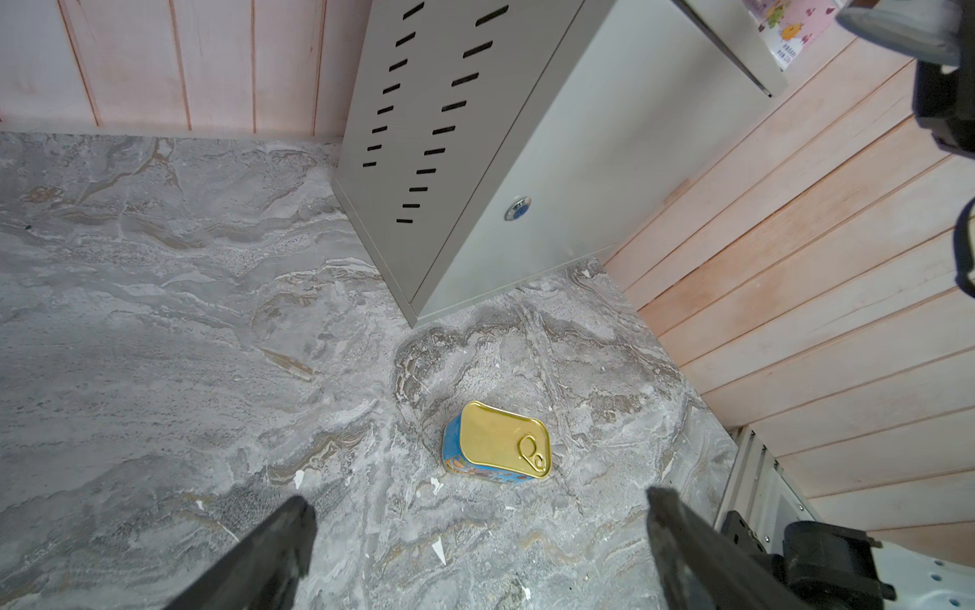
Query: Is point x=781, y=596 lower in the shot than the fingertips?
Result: Yes
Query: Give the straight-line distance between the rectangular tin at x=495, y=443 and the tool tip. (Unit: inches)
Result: About 9.3 in
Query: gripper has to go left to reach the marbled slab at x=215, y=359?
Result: Yes
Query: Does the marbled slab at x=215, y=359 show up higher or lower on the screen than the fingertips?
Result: Higher
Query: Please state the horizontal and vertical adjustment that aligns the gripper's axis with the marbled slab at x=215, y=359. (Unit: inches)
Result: Left by 8.6 in, down by 2.9 in
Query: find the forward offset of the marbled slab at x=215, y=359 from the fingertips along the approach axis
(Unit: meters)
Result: About 0.183 m
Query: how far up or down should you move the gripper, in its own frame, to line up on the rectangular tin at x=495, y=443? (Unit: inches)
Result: Down by 6.2 in
